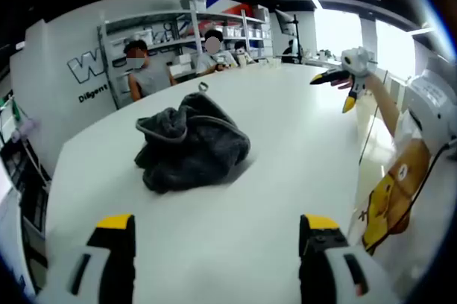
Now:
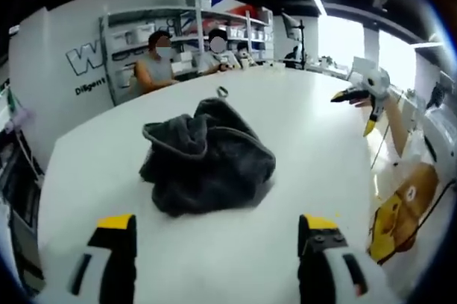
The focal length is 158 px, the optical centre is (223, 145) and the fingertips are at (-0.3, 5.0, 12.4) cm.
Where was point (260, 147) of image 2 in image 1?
[235, 131]
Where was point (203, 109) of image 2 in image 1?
[186, 103]
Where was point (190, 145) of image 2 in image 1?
[171, 131]
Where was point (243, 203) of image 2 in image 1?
[219, 180]
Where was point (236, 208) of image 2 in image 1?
[214, 184]
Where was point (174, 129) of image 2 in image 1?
[160, 120]
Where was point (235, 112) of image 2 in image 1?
[214, 103]
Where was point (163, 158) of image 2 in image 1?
[153, 146]
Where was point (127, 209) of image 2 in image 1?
[123, 192]
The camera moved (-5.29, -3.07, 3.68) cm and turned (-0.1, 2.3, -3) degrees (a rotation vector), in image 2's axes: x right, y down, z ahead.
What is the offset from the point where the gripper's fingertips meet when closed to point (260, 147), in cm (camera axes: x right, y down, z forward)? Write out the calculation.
Match in image 1: (235, 131)
Lens distortion: small
With the camera's turn undone = (235, 131) rotated by (0.1, -2.3, 3) degrees = (229, 131)
Disparity in x = 229 − 260 = -31 px
Pixels from centre = 229 − 223 = 6 px
Depth = (focal length × move right − pixels from centre × move ahead) / disparity = (158 × (-5.29) − 6 × 3.68) / (-31) = (-835.82 − 22.08) / (-31) = -857.9 / (-31) = 27.7 cm
Right of the camera ≈ 6.6 cm
Down from the camera ≈ 0.5 cm
From the fingertips = (right, down, depth) − fingertips = (6.6, 0.5, 27.7) − (-0.3, 5.0, 12.4) = (6.9, -4.5, 15.3) cm
Between the fingers? no
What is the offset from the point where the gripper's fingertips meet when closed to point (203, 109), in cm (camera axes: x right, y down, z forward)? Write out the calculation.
Match in image 1: (186, 103)
Lens distortion: too large to triangulate
Depth by eye ≈ 30.1 cm
Right of the camera ≈ -4.0 cm
Down from the camera ≈ -6.9 cm
From the fingertips = (right, down, depth) − fingertips = (-4.0, -6.9, 30.1) − (-0.3, 5.0, 12.4) = (-3.7, -11.9, 17.7) cm
Between the fingers? no
